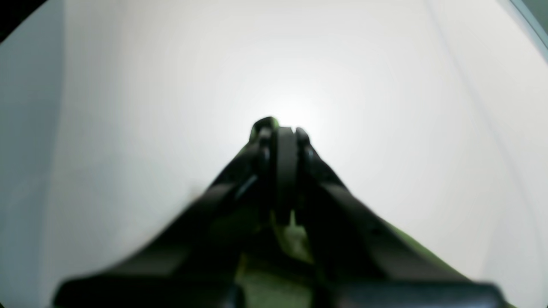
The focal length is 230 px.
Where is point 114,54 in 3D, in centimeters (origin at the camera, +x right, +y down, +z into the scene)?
(-13.7, -8.5, 19.3)

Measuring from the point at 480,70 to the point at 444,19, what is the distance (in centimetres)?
8.1

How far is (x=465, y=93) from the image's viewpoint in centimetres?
28.1

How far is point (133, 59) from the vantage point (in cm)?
19.6

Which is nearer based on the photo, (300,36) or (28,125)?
(28,125)

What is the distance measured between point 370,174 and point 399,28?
0.191 m

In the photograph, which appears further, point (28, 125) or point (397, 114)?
point (397, 114)

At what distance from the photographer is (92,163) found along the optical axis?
6.72 inches

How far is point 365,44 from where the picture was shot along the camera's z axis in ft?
0.856

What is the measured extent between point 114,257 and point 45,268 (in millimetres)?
41

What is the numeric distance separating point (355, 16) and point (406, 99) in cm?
11.3

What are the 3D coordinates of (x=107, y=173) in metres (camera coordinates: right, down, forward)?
(-0.127, 0.013, 0.171)

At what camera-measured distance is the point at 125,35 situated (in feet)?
0.651

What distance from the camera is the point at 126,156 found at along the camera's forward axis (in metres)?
0.177

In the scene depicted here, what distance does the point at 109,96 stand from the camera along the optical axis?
184 millimetres

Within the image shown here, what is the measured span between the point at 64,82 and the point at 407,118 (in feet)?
1.035

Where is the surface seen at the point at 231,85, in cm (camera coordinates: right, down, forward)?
(-4.3, -6.4, 21.1)

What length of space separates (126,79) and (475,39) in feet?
1.372

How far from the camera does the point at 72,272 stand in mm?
153

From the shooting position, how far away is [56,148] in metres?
0.167

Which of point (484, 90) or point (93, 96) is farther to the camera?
point (484, 90)
